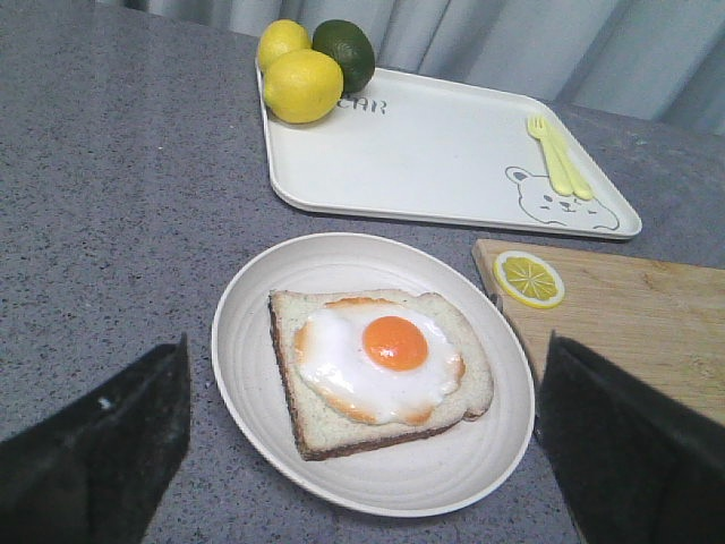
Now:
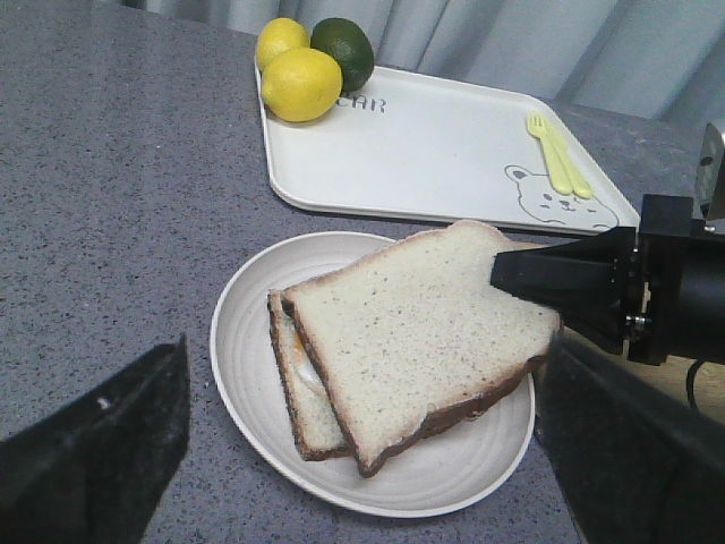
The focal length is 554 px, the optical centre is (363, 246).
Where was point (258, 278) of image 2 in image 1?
[259, 279]
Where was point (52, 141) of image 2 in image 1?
[54, 142]
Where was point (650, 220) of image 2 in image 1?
moved
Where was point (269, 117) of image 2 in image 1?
[270, 118]
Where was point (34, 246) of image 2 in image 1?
[36, 247]
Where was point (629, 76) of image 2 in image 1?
[629, 77]
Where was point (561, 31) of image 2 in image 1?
[561, 32]
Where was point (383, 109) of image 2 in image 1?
[384, 110]
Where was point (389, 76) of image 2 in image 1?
[390, 78]
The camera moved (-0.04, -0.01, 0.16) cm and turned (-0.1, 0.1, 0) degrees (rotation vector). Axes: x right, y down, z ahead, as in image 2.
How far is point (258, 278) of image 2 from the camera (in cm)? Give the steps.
In image 1: (259, 279)
Lens distortion: small
Without the rotation = (259, 279) rotated by (0.1, -0.1, 0) degrees = (258, 278)
Disparity in x = 258 - 258 = 0 px, too small to triangulate
Depth ≈ 35.7 cm
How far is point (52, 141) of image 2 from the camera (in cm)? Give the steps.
In image 1: (54, 142)
Lens distortion: small
Without the rotation = (54, 142) rotated by (0.1, -0.1, 0) degrees = (53, 141)
Disparity in x = 53 - 52 = 1 px, too small to triangulate
Depth ≈ 42.1 cm
